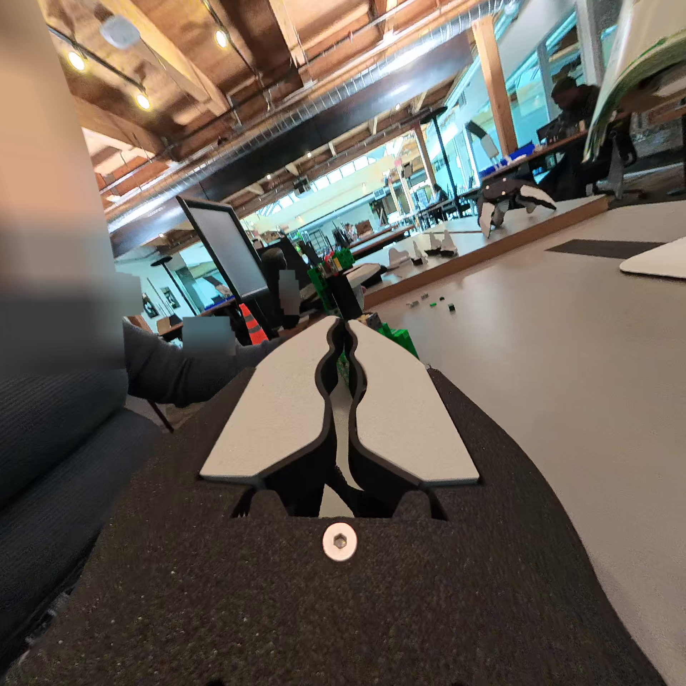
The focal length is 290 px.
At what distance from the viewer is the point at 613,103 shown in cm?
27.3

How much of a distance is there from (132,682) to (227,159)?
18.308ft

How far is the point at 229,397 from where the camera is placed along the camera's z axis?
8.3cm

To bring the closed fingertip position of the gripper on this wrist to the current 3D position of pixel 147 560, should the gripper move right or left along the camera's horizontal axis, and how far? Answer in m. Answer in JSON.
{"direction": "left", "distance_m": 0.034}

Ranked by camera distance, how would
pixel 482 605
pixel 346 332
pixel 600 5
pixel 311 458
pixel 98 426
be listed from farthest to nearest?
pixel 600 5 > pixel 98 426 > pixel 346 332 > pixel 311 458 > pixel 482 605

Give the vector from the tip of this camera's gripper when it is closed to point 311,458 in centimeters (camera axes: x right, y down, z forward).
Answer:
(-0.8, 3.7, -7.5)

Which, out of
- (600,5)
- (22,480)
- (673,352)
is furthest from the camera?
(600,5)

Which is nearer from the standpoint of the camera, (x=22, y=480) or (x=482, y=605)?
(x=482, y=605)

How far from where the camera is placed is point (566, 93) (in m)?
2.635

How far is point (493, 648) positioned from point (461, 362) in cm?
27.7

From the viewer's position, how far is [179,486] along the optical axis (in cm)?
6.1

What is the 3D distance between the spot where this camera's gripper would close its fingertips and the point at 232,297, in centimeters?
416.9

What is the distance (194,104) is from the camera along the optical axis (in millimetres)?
4100

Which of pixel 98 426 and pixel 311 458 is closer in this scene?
pixel 311 458

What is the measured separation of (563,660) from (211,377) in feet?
1.654

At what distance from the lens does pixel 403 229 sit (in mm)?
2753

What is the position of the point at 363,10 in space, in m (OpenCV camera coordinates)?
(0.275, -4.457, 3.855)

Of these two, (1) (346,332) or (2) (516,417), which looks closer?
(1) (346,332)

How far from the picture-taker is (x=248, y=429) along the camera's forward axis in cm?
7.4

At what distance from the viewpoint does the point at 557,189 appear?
3.021 metres

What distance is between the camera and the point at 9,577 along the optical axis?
0.216 metres

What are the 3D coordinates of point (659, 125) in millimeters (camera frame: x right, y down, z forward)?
(4127, -2844, 3758)

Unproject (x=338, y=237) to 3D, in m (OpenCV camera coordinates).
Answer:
(-0.067, -1.586, 4.323)

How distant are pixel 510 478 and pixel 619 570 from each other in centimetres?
10.6

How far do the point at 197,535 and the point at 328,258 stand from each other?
0.861 feet

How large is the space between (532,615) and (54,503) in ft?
1.216

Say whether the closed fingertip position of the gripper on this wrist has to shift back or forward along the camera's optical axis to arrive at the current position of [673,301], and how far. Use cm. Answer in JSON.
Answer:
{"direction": "forward", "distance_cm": 10.2}
